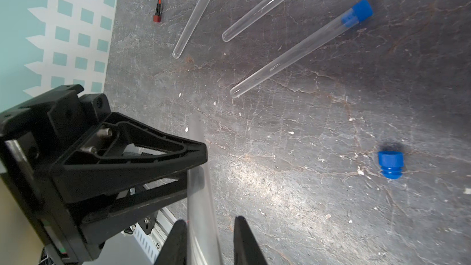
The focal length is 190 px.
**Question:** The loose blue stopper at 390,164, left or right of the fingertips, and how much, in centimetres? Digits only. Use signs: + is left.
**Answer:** -15.4

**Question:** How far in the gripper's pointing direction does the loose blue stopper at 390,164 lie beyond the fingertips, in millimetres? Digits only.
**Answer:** 71

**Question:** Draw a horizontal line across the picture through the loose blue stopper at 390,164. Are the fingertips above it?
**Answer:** no

